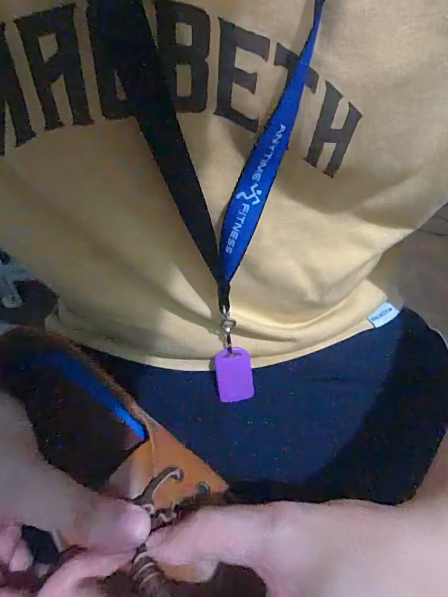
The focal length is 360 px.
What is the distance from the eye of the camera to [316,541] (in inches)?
6.13

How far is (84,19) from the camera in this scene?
14.0cm

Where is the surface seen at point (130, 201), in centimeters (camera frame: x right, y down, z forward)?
(-5.3, -5.8, 20.8)

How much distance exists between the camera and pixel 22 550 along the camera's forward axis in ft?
0.717

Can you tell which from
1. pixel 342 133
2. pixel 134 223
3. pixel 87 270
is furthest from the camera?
pixel 87 270

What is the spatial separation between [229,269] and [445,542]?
0.533 ft

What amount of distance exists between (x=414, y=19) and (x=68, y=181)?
0.595 ft

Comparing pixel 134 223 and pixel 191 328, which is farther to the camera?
pixel 191 328

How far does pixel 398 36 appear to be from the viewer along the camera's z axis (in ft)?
0.448

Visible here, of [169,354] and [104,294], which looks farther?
[169,354]

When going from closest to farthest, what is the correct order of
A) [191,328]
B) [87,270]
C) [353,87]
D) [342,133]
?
[353,87] < [342,133] < [87,270] < [191,328]

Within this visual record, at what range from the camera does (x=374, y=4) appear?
0.129 metres

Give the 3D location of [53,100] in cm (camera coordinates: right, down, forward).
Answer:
(-7.8, -9.2, 16.2)

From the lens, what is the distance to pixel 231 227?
21.0cm

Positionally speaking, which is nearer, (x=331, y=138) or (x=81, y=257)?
(x=331, y=138)

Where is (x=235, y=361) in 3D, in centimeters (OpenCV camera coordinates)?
(1.0, 4.7, 29.7)

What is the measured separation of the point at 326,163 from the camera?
194 millimetres

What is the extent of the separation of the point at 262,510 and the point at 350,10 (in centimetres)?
21.6

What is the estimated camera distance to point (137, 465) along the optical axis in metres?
0.225

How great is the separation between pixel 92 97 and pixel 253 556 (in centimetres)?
21.1

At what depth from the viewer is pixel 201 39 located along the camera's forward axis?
0.502 feet

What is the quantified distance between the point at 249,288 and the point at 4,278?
156 mm

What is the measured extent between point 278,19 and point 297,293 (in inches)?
7.20
